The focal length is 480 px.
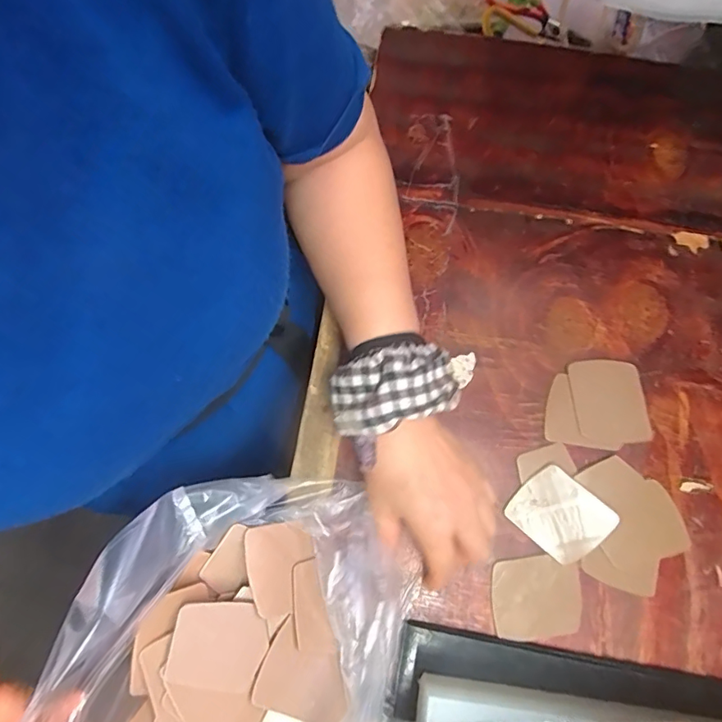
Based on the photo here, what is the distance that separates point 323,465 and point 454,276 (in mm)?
201

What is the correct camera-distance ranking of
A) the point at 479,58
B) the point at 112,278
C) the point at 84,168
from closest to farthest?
1. the point at 84,168
2. the point at 112,278
3. the point at 479,58

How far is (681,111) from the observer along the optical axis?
18.47 inches

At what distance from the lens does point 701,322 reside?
0.424 meters

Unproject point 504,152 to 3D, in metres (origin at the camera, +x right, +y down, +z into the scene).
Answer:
(0.136, -0.198, 0.459)

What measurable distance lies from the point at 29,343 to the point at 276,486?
19.7cm

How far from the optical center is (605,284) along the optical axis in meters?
0.432

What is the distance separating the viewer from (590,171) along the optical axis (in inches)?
17.96

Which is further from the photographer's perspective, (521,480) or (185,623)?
(521,480)

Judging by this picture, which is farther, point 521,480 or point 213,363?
point 521,480

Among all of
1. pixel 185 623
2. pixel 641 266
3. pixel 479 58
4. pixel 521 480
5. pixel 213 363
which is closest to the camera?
pixel 213 363

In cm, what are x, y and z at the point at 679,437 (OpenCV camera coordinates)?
(26.3, 6.3, 40.0)

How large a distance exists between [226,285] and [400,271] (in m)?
0.159

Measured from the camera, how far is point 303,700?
31.9 cm

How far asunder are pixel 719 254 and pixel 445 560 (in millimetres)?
373

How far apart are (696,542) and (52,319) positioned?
459mm

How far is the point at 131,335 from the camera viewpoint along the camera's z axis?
20.8cm

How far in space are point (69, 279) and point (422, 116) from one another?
0.383 metres

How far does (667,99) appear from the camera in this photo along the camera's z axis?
474 mm

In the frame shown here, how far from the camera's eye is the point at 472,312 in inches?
16.68

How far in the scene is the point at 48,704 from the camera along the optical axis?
9.58 inches

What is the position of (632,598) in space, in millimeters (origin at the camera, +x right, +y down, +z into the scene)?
(208, 182, 372)

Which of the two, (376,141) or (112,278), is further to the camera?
(376,141)
